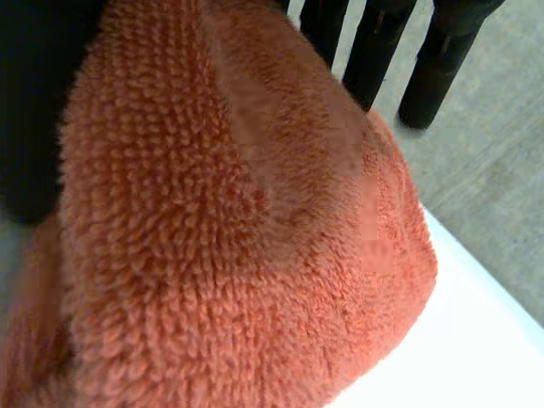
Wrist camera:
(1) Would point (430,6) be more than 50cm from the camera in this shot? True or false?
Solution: true
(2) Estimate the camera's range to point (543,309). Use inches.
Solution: Roughly 21.4in from the viewpoint.
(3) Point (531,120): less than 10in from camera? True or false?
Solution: false
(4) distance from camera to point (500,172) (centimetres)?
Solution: Looks like 57.4cm.
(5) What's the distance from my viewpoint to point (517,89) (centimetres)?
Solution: Close to 56.4cm.
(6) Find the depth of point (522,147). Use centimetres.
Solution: That's 55.9cm.
